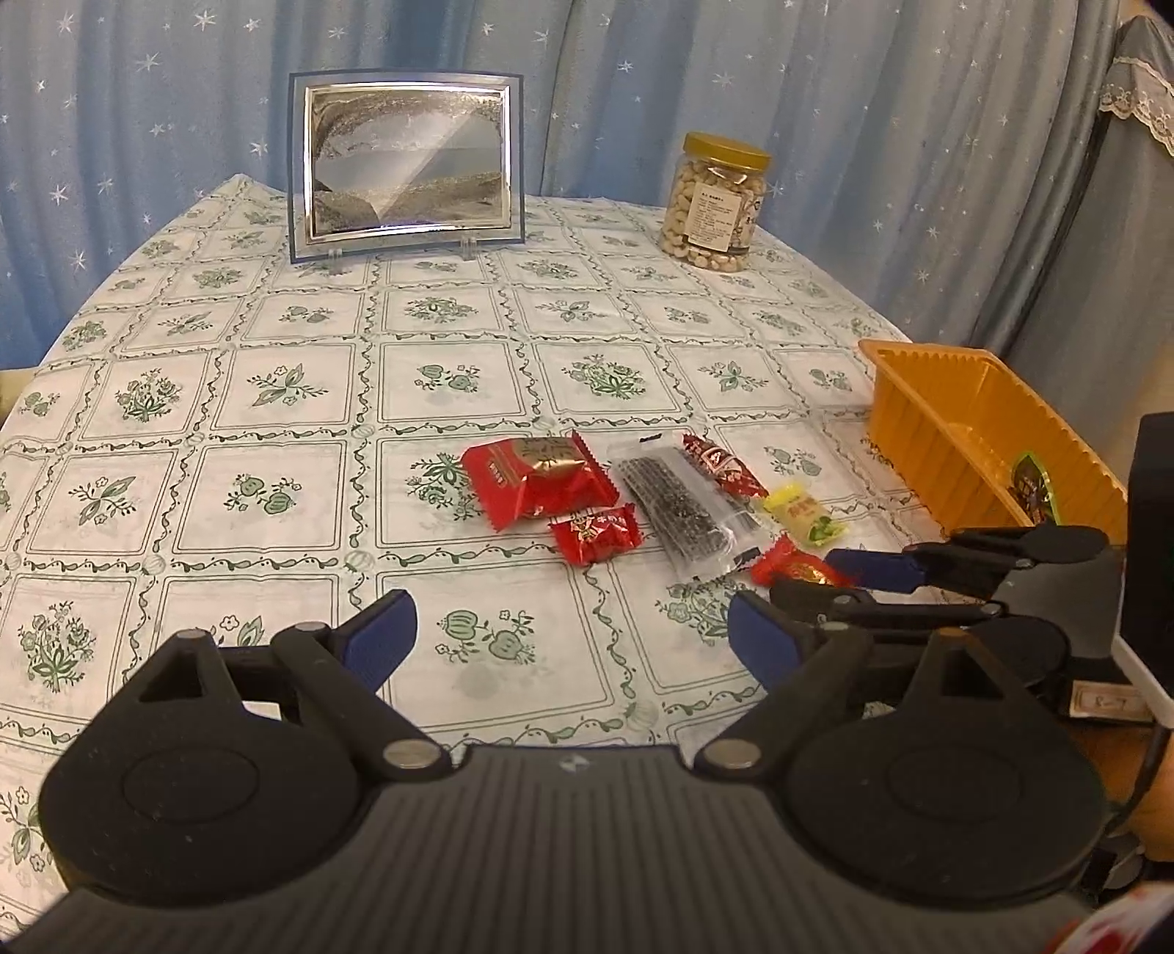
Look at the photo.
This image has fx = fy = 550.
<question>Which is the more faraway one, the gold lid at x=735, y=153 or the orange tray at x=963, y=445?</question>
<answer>the gold lid</answer>
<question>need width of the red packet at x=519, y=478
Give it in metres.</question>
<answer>about 0.037 metres</answer>
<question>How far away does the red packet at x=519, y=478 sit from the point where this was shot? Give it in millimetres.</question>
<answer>about 240 millimetres</answer>
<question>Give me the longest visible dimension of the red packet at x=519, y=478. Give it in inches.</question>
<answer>about 2.3 inches</answer>
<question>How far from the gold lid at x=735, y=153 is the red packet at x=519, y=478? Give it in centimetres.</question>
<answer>about 44.2 centimetres</answer>
